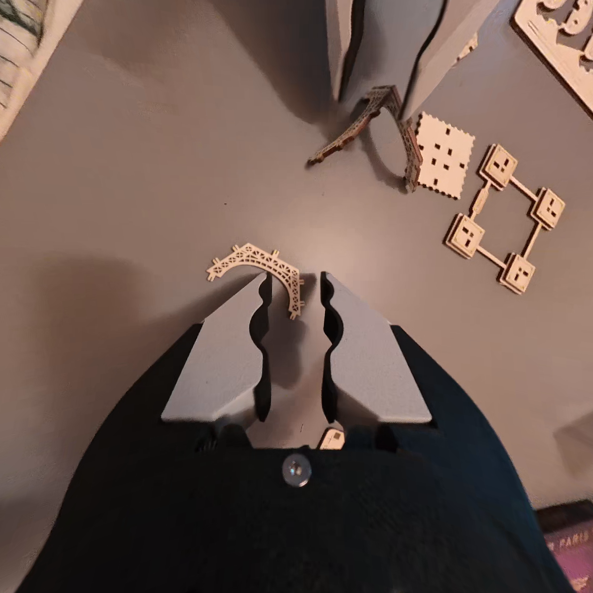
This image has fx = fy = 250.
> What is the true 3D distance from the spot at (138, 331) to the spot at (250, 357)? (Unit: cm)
About 9.7 cm, straight-line.
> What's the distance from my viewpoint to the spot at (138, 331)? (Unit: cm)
Depth: 14.1 cm.
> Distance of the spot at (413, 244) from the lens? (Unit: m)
It's roughly 0.178 m from the lens.
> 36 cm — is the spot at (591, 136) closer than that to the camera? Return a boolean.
True
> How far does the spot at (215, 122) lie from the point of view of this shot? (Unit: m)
It's about 0.143 m away.
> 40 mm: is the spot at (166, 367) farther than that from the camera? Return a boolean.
True
